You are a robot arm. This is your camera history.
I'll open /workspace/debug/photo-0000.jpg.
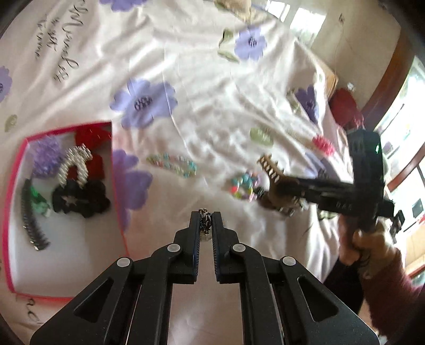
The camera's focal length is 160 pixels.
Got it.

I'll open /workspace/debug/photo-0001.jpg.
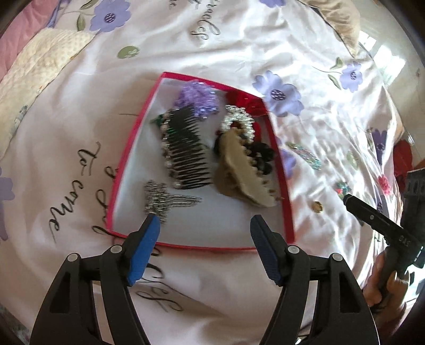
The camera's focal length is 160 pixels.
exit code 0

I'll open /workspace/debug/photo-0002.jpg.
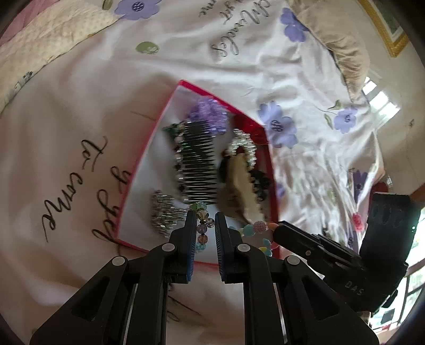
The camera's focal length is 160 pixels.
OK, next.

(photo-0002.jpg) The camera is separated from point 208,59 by 34.7 centimeters.
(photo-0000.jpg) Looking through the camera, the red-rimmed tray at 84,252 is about 14.8 centimeters away.
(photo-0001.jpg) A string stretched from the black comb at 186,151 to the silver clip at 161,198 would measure 6.3 centimeters.
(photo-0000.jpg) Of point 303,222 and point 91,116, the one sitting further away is point 91,116.
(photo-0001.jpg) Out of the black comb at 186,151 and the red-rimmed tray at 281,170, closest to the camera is the black comb.
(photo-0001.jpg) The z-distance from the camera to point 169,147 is 19.3 centimeters.
